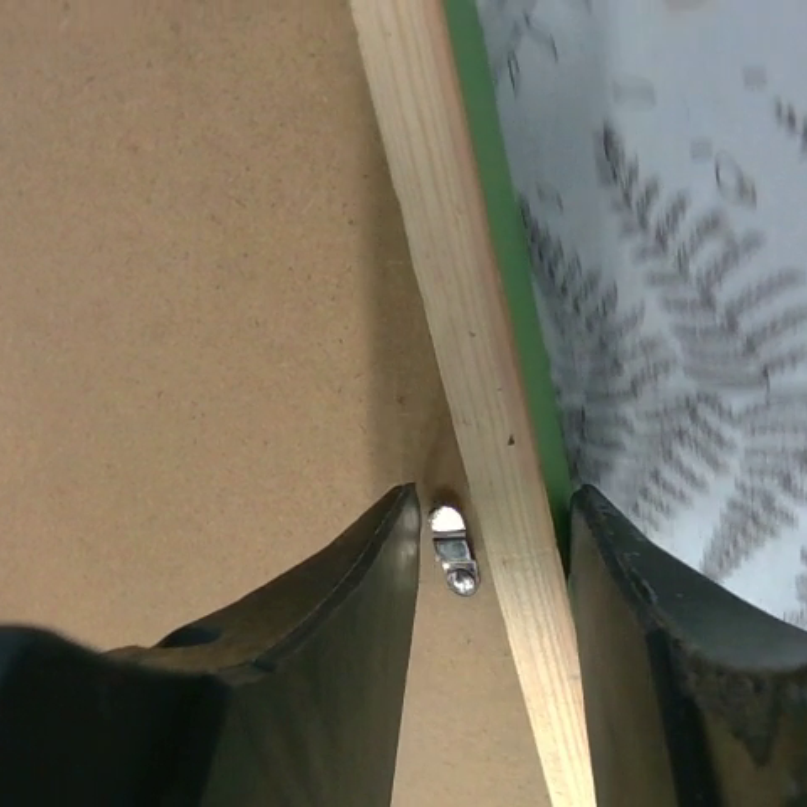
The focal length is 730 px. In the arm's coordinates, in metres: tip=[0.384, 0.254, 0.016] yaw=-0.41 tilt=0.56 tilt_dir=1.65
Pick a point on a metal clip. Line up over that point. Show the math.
Metal clip: at (444, 520)
Where the gripper would land: (490, 501)
Error right in the picture ≈ -0.010 m
Error up in the picture ≈ -0.005 m
Picture right, in the arm's axes = (cos(yaw), sin(yaw)) = (cos(-0.41), sin(-0.41)) = (0.917, -0.399)
Picture up, in the arm's axes = (-sin(yaw), cos(yaw)) = (0.399, 0.917)
Move = error right * picture right + error up * picture up = -0.010 * (0.917, -0.399) + (-0.005) * (0.399, 0.917) = (-0.011, -0.001) m
New position = tip + move = (0.384, 0.254) + (-0.011, -0.001) = (0.373, 0.253) m
Distance to move = sqrt((-0.011)^2 + (-0.001)^2) = 0.011 m
Already lined up (within 0.02 m)? 0.011 < 0.02, so yes
